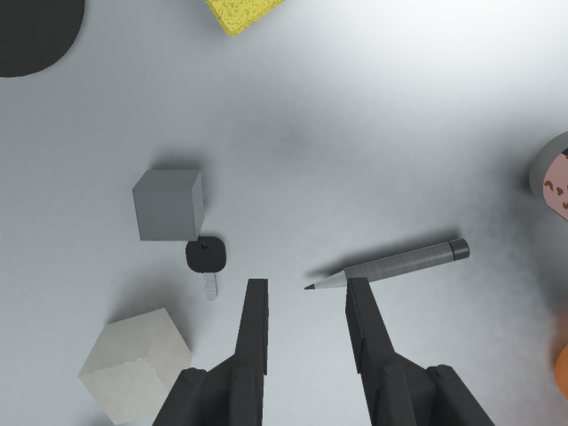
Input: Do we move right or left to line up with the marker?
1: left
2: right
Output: 2
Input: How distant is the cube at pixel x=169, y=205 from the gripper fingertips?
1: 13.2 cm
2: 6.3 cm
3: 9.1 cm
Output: 3
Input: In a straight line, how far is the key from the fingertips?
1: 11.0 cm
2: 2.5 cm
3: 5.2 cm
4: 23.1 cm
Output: 1
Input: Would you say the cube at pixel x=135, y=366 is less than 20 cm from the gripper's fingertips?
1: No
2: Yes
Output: 2
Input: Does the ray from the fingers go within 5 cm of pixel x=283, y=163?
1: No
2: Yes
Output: 2
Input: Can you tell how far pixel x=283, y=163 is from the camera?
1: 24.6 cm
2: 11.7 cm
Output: 1
